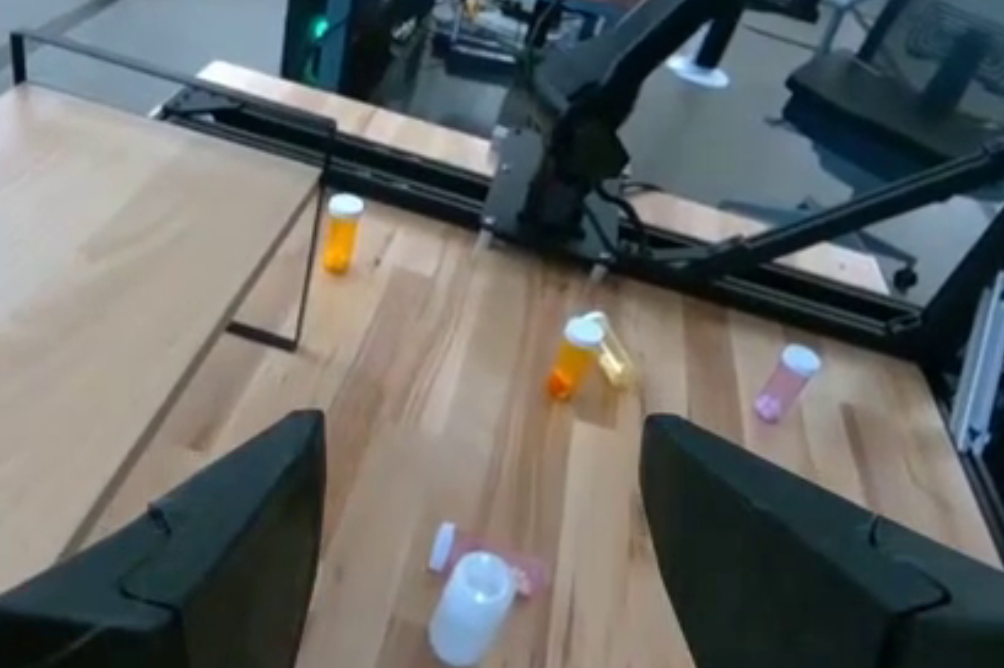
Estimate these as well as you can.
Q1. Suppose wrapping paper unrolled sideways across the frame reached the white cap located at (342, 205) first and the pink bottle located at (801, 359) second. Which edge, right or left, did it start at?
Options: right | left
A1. left

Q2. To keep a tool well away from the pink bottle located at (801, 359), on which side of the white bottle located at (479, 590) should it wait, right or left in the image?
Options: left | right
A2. left

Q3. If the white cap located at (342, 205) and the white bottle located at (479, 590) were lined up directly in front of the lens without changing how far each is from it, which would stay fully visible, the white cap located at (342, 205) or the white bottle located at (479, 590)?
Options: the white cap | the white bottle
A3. the white bottle

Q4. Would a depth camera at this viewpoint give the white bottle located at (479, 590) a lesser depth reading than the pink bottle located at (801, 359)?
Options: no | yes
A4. yes

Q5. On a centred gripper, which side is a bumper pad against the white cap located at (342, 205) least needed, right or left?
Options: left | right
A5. right

